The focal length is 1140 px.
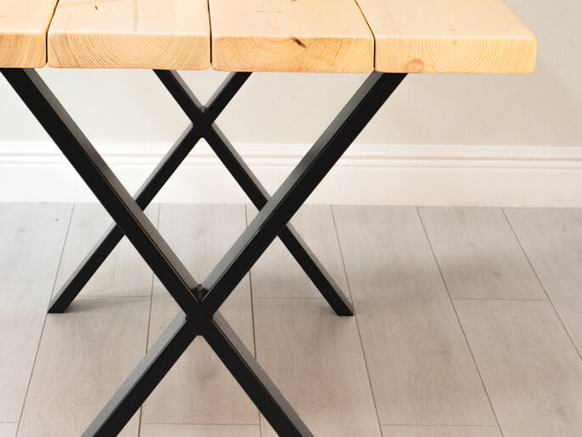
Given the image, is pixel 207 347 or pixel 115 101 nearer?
pixel 207 347

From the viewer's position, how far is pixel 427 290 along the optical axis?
2.53 m

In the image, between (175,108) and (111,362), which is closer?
(111,362)

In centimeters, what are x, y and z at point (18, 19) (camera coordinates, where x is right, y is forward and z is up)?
(-35, 144, 26)

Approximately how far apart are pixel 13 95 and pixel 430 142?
41.6 inches

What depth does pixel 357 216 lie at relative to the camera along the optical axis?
288cm

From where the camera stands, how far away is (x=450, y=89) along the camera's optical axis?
2.87 metres

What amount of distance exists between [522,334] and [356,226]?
586 mm

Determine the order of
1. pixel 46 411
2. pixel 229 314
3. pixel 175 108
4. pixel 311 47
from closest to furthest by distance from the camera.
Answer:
1. pixel 311 47
2. pixel 46 411
3. pixel 229 314
4. pixel 175 108

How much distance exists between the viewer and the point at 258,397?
1.64 meters

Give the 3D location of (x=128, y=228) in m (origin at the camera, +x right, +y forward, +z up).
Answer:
(-0.22, 1.57, -0.01)

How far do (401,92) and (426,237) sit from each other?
36cm

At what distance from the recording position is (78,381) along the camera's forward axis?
2.12 m

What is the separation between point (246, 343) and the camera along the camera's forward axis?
2287 millimetres

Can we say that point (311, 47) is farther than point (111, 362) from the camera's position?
No

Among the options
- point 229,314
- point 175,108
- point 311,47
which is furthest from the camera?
point 175,108

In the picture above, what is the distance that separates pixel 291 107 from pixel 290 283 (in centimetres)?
53

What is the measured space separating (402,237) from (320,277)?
0.45 m

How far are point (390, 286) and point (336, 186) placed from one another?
0.46 meters

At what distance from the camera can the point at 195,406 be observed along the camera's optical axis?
207cm

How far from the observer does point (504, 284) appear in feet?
8.46

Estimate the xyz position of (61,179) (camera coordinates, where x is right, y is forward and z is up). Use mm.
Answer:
(-581, 2852, 98)

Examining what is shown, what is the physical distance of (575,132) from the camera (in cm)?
294
